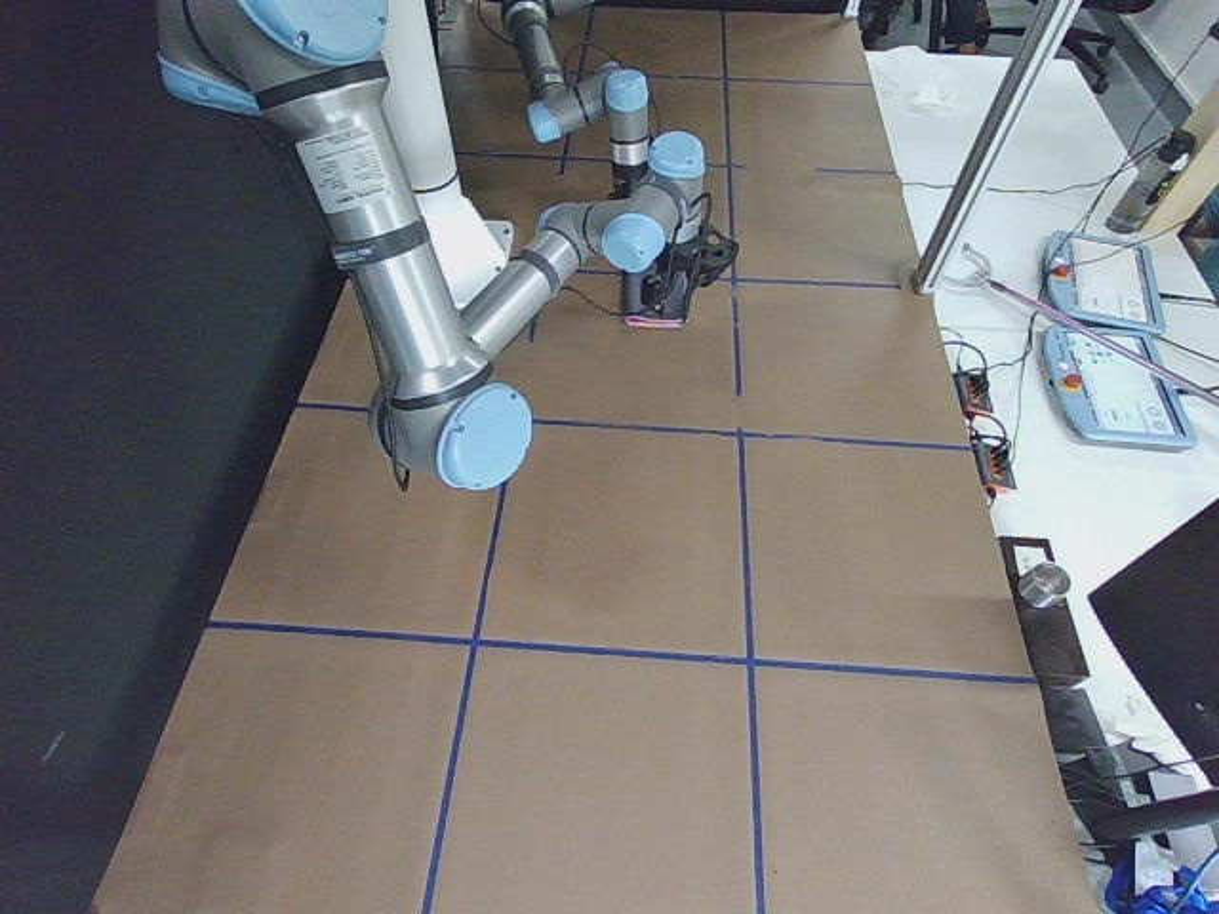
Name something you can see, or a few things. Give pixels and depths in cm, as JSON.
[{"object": "small metal cup", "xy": [1042, 585], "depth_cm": 107.8}, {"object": "reacher grabber stick", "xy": [983, 277], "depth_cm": 159.5}, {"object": "aluminium frame post", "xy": [1040, 29], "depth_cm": 102.0}, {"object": "crumpled white tissue", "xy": [928, 101], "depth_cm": 203.7}, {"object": "orange black connector box", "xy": [972, 387], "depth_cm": 137.8}, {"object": "black monitor", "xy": [1159, 614], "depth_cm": 89.0}]
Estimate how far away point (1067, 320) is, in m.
1.504
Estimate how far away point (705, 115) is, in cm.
182.0
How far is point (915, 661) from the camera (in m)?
1.005
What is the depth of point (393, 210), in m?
0.645
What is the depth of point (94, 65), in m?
0.819
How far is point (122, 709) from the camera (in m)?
1.015
